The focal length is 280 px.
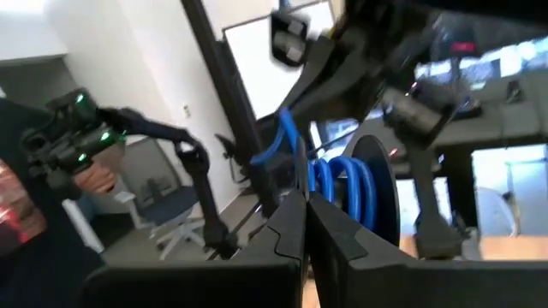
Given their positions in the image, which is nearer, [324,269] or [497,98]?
[324,269]

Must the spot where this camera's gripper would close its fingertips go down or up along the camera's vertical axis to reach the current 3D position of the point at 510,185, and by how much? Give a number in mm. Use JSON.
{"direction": "down", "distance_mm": 210}

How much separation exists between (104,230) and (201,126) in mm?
2221

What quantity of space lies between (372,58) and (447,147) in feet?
2.334

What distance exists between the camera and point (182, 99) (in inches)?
112.67

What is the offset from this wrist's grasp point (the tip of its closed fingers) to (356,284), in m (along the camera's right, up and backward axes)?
(0.004, -0.006, 0.056)

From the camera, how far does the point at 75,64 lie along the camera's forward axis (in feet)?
9.532

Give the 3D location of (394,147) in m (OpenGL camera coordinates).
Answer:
(0.418, 0.027, -0.998)

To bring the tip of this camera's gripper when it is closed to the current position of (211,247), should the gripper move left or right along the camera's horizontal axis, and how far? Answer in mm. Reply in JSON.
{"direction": "left", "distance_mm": 221}

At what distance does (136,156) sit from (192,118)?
0.696m

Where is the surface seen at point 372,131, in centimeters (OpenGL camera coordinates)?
(43.1, 10.9, -127.7)

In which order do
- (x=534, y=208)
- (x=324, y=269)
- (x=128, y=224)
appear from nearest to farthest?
(x=324, y=269)
(x=534, y=208)
(x=128, y=224)

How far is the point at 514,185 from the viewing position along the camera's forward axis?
2.059 meters

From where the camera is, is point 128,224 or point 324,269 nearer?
point 324,269

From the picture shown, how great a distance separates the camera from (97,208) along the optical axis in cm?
395.0

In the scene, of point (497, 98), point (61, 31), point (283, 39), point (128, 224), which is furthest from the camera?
point (128, 224)

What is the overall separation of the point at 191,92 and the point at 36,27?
61.19 inches

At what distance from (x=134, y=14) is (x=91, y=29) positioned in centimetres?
51.4

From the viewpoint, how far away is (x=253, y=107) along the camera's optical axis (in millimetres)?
2841

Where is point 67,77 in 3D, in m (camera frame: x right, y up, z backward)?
(-2.302, 0.844, -2.973)

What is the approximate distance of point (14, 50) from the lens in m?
2.501

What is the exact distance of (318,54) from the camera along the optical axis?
0.759 ft

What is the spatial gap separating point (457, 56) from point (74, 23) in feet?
10.826

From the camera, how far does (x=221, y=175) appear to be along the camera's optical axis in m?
3.307

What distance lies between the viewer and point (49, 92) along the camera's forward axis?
2883 millimetres

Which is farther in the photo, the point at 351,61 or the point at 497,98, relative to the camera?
the point at 497,98

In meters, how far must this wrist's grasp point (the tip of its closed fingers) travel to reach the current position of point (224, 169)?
3.319
